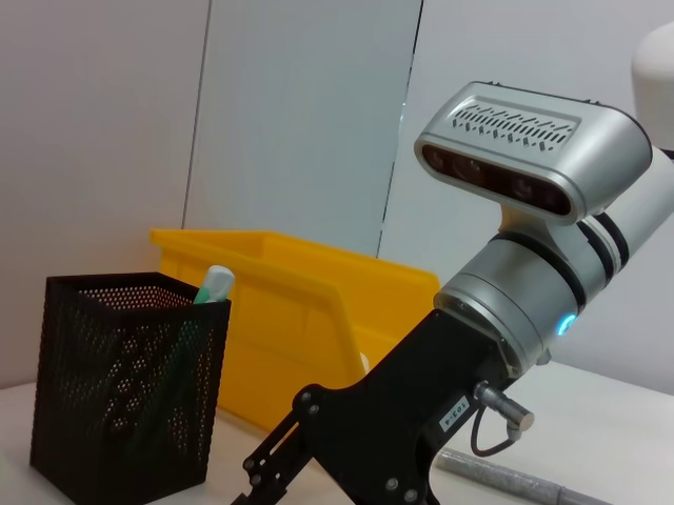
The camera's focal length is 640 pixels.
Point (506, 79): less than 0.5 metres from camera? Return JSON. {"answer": false}
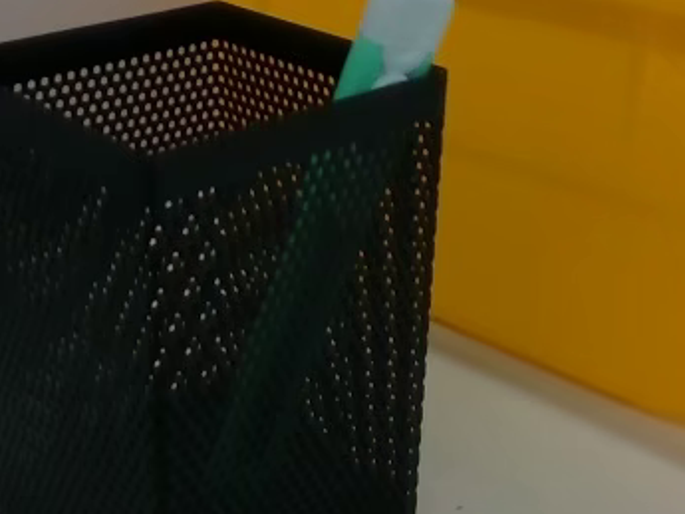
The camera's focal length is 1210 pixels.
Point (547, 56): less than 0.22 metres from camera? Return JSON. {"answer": false}
